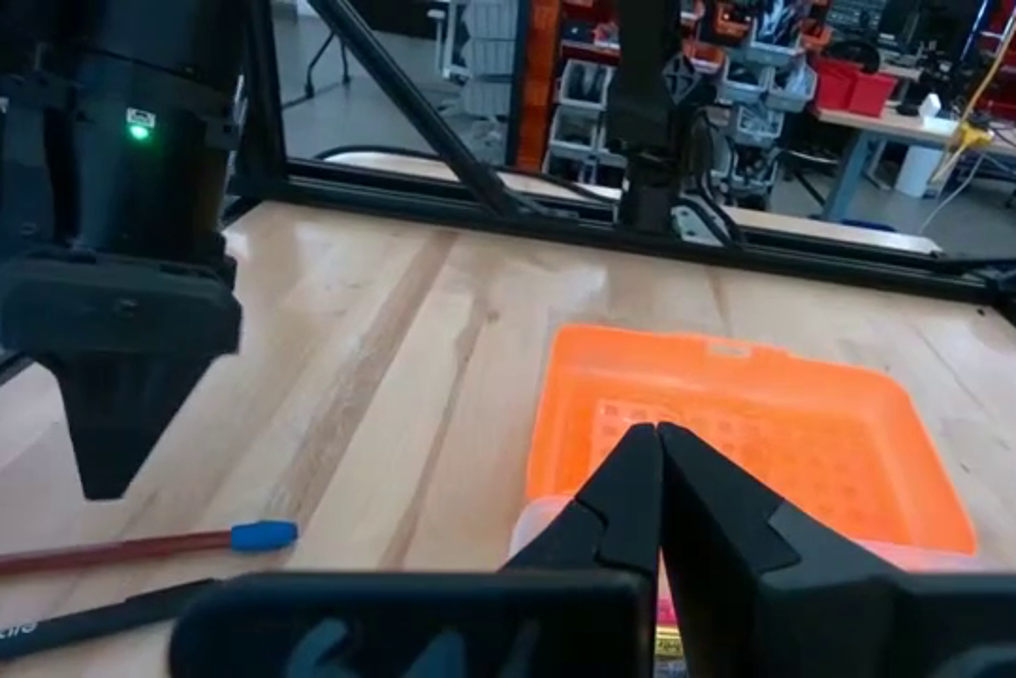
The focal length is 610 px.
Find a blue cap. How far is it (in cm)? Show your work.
Pixel: (264, 535)
Edge pixels: (230, 535), (296, 535)
Size in pixels = 296 - 230 = 66 px
Physical size ~ 2.6 cm
Distance from the camera = focal length * physical size / size in pixels = 610 * 2.6 / 66 = 24.0 cm
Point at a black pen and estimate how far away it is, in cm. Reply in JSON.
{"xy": [147, 609], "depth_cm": 22.2}
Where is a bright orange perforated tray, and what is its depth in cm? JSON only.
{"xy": [811, 422], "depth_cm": 38.1}
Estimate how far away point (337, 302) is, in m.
0.426
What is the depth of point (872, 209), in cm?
323.2
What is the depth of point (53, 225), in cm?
17.6
